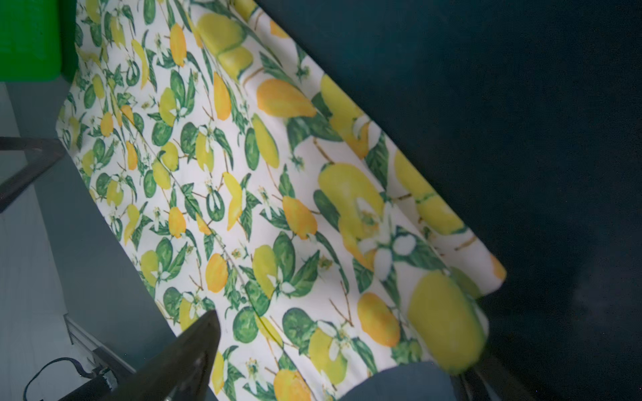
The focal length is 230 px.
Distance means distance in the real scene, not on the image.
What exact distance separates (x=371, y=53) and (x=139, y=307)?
13.38 inches

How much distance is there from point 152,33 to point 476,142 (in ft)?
0.669

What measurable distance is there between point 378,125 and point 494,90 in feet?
0.136

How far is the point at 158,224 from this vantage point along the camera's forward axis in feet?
0.598

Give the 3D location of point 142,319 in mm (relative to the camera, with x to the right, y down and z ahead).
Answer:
(-216, 137, 263)

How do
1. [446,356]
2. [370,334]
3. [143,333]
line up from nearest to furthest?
[446,356], [370,334], [143,333]

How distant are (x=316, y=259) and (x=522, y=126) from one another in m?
0.090

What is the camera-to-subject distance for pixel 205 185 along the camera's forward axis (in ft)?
0.475

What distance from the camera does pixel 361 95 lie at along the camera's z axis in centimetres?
10.1

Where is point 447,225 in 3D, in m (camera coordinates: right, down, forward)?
(0.046, 0.011, 0.086)

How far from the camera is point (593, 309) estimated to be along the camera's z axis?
0.246 ft

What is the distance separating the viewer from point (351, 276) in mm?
93

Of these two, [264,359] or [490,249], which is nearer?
[490,249]

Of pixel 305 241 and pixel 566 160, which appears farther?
pixel 305 241

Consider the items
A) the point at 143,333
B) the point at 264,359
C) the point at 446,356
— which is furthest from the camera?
the point at 143,333

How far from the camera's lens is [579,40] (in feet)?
0.220

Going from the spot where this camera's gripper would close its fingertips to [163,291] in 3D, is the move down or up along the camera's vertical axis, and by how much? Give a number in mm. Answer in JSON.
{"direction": "down", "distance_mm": 26}

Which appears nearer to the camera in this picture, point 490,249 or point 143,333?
point 490,249

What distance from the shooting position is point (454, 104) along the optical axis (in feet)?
0.278

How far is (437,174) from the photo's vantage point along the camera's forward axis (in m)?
0.091

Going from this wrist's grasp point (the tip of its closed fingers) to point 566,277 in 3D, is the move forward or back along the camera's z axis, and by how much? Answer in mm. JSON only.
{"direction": "back", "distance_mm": 17}

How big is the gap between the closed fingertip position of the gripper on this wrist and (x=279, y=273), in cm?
3.4

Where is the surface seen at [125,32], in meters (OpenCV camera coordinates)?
(-0.153, -0.115, 0.170)

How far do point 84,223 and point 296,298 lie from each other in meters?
0.384

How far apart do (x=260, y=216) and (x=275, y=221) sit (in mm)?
11

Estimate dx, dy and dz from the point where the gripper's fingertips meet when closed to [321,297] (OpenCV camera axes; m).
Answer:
(-0.002, -0.006, 0.009)

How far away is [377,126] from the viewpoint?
98 millimetres
